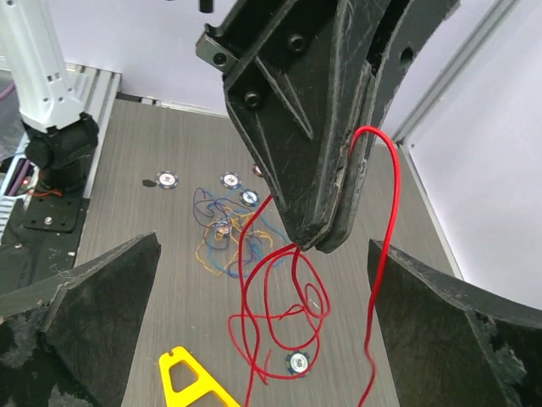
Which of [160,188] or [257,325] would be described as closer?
[257,325]

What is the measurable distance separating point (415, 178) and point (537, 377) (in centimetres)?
91.9

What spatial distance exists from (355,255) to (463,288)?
624 mm

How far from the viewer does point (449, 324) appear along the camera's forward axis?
0.083m

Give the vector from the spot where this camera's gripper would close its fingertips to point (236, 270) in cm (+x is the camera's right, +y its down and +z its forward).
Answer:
(-5.2, 9.2, 45.4)

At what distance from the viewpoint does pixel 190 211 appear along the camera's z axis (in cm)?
64.5

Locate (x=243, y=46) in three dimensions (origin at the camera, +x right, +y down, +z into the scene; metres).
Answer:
(-0.013, -0.071, 0.165)

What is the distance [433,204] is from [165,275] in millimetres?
640

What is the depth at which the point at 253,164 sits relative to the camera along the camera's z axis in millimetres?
762

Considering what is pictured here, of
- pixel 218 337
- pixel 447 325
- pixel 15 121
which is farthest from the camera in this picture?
pixel 15 121

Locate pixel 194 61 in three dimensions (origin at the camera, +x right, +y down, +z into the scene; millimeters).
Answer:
(-167, -308, 792)

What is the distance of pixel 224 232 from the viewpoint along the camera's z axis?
0.639 m

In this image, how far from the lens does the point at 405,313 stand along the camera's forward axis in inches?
4.32

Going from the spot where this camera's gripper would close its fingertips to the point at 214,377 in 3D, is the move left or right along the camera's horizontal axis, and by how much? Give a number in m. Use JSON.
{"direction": "left", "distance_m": 0.073}

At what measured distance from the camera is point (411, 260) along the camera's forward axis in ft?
0.381

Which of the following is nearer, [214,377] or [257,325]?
[214,377]

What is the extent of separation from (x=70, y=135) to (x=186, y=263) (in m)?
0.250

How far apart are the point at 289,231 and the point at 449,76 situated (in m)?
0.877

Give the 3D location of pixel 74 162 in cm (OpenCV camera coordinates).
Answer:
(-30.0, -6.2, 55.2)

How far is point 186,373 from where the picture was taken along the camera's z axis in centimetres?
48.6

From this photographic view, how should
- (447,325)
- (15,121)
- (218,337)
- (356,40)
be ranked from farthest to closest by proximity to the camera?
(15,121) > (218,337) > (356,40) > (447,325)

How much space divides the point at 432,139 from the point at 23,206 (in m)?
0.869

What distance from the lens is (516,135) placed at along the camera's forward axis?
2.274ft

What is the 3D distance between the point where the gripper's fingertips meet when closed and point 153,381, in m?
0.413

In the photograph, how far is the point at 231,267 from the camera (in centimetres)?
60.4

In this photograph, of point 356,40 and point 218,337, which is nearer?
point 356,40

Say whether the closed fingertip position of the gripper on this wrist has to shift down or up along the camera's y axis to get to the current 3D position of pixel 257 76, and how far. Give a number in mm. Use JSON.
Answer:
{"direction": "up", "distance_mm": 72}
